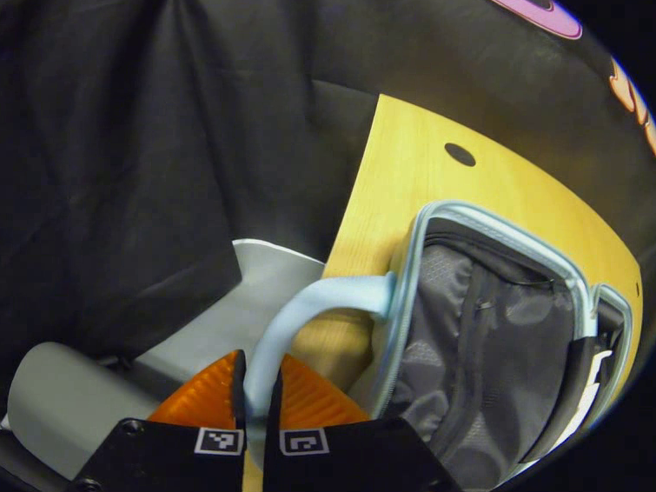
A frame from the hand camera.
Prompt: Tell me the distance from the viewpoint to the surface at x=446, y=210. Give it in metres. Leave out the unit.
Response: 0.191

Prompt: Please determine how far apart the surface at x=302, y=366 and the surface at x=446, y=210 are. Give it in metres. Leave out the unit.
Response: 0.152

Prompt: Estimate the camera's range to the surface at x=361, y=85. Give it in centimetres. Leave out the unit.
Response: 43.5

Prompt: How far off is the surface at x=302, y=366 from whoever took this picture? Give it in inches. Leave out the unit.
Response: 4.8

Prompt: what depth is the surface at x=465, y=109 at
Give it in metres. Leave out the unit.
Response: 0.416

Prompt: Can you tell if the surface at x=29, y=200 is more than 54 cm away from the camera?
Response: No.

